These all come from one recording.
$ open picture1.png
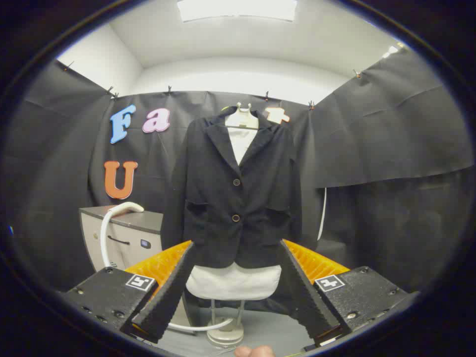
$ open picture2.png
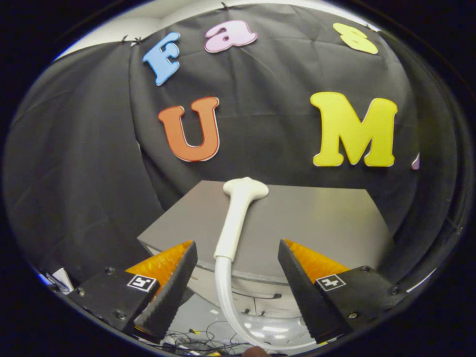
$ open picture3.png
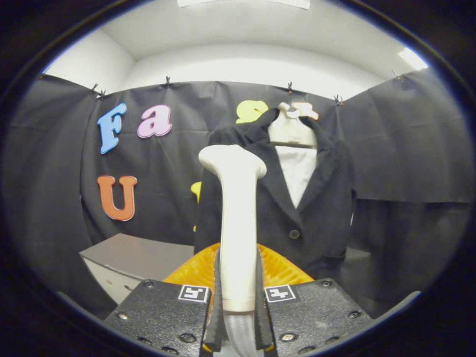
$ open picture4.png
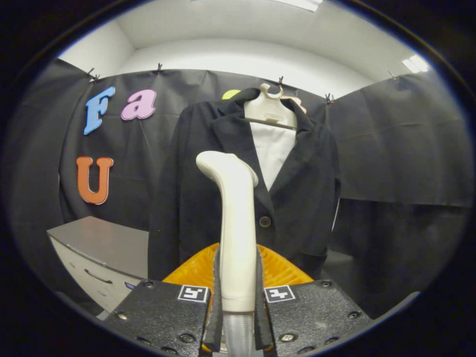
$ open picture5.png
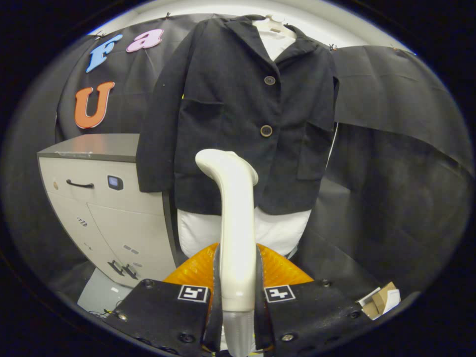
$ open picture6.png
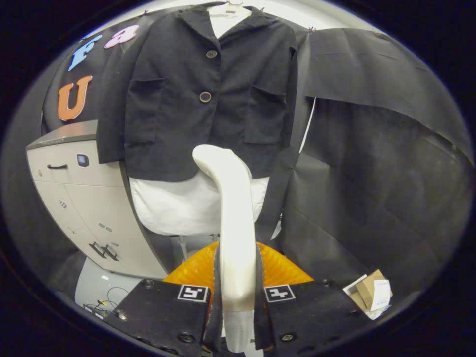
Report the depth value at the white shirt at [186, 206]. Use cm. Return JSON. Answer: {"answer_cm": 35.9}
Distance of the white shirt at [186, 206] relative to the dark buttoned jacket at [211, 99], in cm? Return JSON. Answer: {"answer_cm": 27.5}
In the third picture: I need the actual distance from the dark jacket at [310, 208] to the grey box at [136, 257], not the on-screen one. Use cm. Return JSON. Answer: {"answer_cm": 57.2}
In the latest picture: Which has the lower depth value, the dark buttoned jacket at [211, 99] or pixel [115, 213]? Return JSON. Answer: {"answer": "dark buttoned jacket at [211, 99]"}
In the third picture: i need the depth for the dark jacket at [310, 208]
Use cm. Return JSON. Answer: {"answer_cm": 32.8}
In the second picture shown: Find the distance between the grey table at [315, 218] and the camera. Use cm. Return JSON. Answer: {"answer_cm": 26.7}
